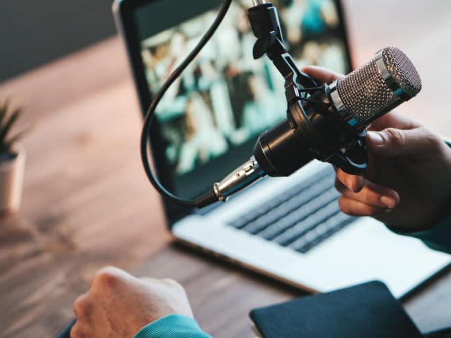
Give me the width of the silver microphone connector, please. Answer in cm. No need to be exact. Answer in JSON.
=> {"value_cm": 2}
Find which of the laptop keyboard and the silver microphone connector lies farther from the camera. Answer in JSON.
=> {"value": "laptop keyboard"}
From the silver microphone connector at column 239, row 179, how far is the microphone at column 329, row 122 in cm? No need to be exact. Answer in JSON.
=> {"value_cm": 10}
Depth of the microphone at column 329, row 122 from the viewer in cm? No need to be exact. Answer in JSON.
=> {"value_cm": 94}
